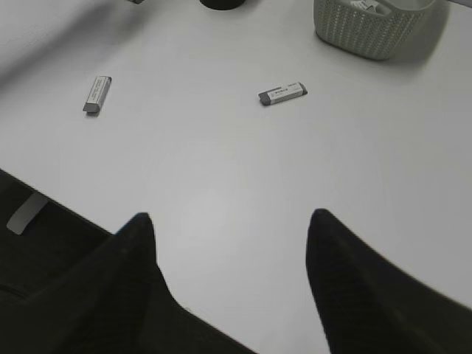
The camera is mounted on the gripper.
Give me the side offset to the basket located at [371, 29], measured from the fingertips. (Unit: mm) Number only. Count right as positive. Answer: +177
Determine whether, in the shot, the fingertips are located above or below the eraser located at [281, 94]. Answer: below
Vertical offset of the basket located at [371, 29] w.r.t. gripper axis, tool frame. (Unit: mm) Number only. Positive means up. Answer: +38
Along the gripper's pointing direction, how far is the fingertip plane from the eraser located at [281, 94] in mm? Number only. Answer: 341
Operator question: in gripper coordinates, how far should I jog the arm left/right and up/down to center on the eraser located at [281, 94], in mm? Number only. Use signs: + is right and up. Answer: +65, -33
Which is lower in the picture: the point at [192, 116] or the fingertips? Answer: the fingertips
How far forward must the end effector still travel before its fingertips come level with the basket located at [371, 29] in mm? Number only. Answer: 375
